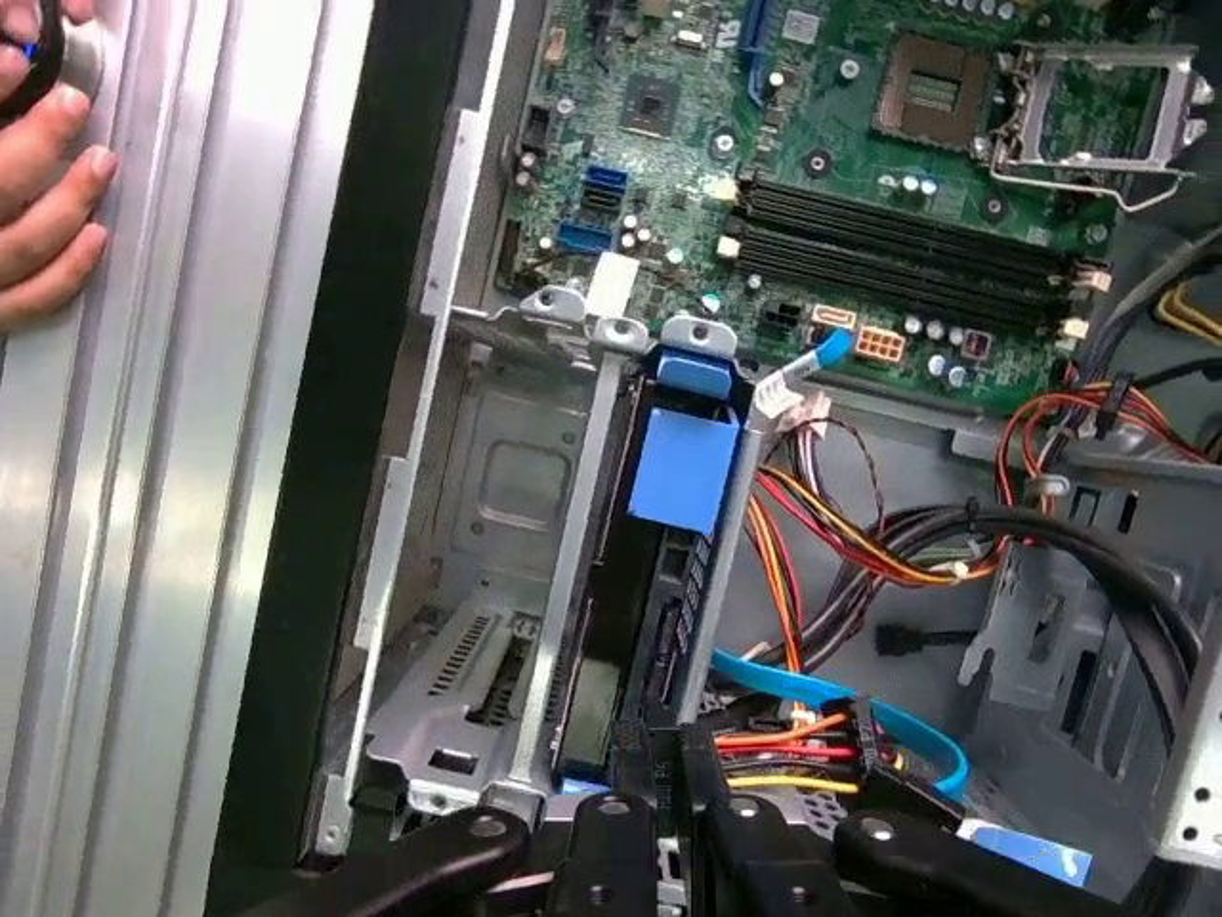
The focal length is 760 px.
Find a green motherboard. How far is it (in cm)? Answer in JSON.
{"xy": [684, 119], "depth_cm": 31.1}
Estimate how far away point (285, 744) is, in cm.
16.9
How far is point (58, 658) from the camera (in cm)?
34.9
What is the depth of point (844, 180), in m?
0.31
